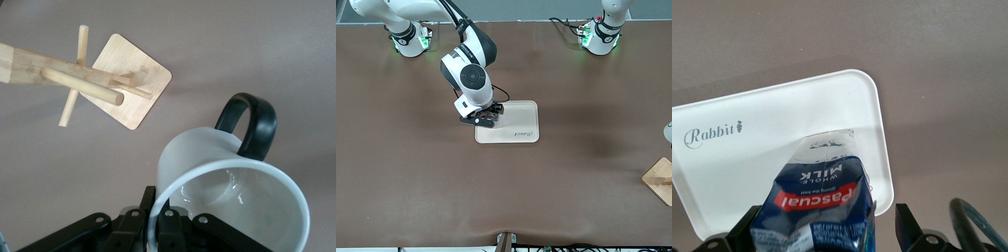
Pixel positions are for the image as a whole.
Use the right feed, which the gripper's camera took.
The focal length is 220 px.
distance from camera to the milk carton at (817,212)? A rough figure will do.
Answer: 12 cm
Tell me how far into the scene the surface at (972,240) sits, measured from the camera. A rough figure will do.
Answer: 9 cm
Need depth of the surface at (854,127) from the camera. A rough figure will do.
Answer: 30 cm
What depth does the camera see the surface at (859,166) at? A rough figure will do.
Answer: 17 cm
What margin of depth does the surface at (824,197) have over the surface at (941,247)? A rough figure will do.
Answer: 3 cm
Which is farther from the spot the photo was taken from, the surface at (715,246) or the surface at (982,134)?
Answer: the surface at (982,134)
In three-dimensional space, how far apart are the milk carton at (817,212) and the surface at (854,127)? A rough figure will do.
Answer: 19 cm
